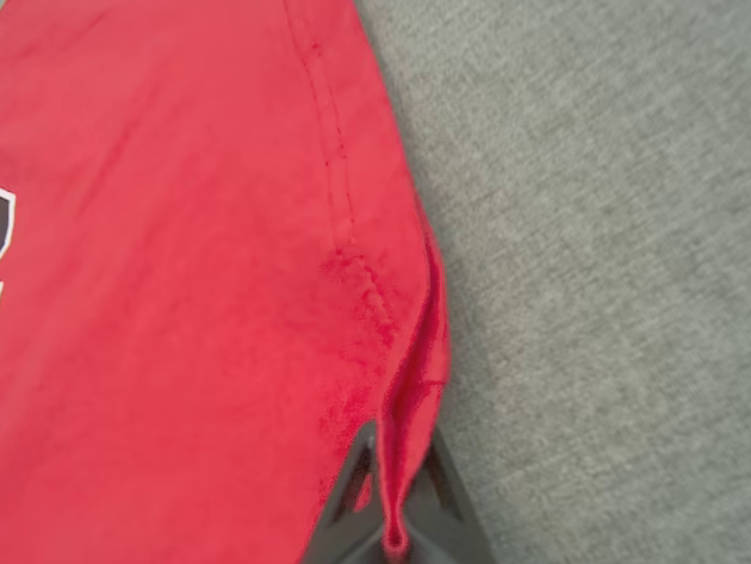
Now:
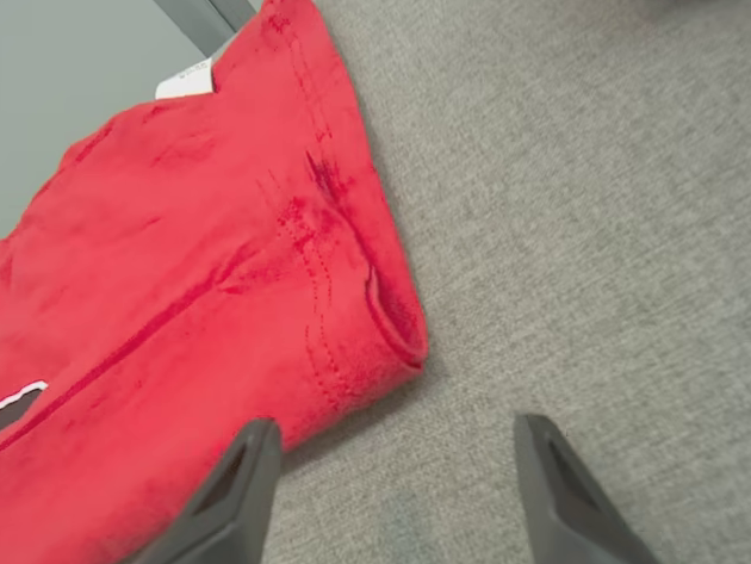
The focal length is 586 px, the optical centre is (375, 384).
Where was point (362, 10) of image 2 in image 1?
out of view
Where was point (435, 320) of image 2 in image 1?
[379, 21]
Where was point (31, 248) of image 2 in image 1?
out of view
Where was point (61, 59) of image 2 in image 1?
out of view
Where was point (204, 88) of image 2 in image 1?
out of view
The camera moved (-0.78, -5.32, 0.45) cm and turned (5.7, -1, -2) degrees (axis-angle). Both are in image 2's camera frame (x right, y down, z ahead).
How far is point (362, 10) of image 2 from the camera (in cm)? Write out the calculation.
Match in image 1: out of view, so can't triangulate
Depth ≈ 21.6 cm
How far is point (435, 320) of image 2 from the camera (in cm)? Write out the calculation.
Match in image 1: (379, 21)
Lens distortion: small
Without the rotation = (379, 21) rotated by (-5.7, 1, 2) degrees = (400, 98)
Disparity in y = 98 − 320 = -222 px
Pixels from centre = 98 − 384 = -286 px
Depth = (focal length × move down − pixels from centre × move ahead) / disparity = (586 × (-5.32) − (-286) × 0.45) / (-222) = (-3117.52 − (-128.7)) / (-222) = -2988.82 / (-222) = 13.5 cm
